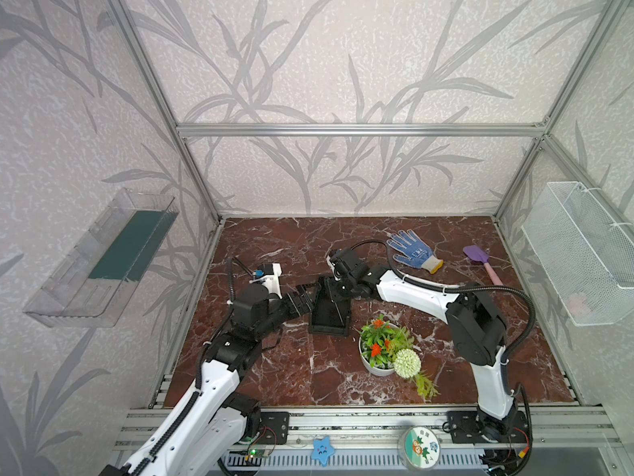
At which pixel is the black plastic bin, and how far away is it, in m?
(330, 315), 0.967 m
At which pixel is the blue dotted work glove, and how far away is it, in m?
(417, 254), 1.108 m
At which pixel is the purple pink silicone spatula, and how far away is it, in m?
(474, 251), 1.112 m
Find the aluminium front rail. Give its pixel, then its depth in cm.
(308, 420), 77.3 cm
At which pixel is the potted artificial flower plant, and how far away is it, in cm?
(385, 351), 72.4 cm
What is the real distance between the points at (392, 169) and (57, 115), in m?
0.917
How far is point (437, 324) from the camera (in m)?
0.939
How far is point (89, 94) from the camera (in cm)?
66.0
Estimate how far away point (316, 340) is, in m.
0.905
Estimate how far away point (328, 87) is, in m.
0.884
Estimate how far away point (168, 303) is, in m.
0.954
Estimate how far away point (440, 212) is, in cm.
128.4
